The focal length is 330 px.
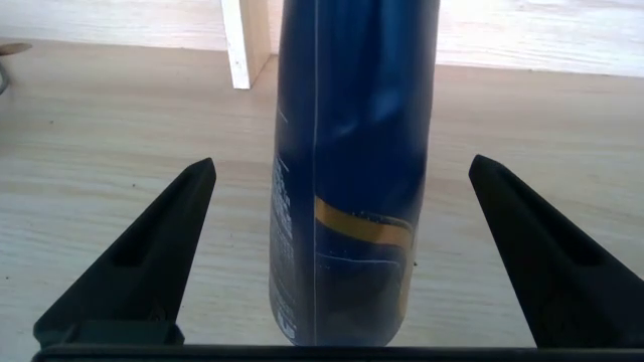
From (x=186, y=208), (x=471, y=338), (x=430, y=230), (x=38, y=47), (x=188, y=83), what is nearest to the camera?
(x=186, y=208)

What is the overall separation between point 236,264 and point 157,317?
11.6cm

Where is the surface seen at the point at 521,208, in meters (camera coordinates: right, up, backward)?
(0.058, -0.008, -0.093)

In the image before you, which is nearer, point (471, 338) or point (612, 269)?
point (612, 269)

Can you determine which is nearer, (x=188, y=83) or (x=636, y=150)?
(x=636, y=150)

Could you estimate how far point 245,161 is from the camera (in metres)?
0.261

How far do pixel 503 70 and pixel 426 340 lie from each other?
34.1cm

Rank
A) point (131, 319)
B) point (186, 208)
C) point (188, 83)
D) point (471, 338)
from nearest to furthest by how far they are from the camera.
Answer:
point (131, 319) → point (186, 208) → point (471, 338) → point (188, 83)

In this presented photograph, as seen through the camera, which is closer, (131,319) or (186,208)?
(131,319)

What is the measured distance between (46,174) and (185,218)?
0.752 feet

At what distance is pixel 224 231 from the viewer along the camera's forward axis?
0.209 m

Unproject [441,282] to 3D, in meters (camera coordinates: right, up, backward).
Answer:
(0.070, -0.057, -0.185)

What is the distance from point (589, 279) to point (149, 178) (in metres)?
0.256

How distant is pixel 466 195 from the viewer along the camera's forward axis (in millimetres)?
235

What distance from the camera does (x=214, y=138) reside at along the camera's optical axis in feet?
0.933

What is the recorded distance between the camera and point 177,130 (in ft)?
0.963

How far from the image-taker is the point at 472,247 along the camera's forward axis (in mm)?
202

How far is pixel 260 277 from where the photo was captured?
0.610 feet

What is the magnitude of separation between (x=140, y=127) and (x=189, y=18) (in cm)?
19.1

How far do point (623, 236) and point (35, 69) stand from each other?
58.8 centimetres

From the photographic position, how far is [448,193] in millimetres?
235

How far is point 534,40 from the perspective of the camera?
0.354m

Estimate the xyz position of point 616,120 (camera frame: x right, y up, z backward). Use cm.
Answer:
(28.4, 5.8, -30.7)
